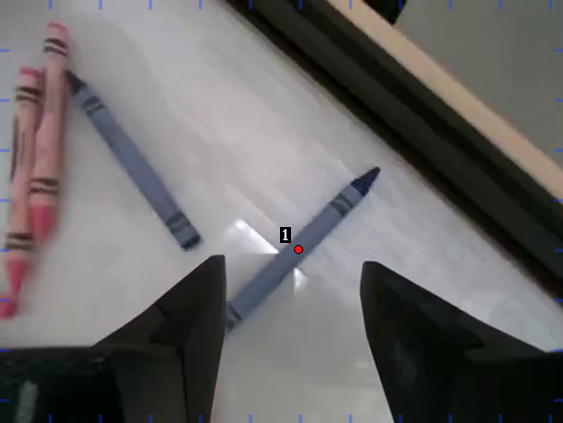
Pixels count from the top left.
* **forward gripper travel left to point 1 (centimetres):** 5.2
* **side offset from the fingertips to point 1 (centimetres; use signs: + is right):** 0.8
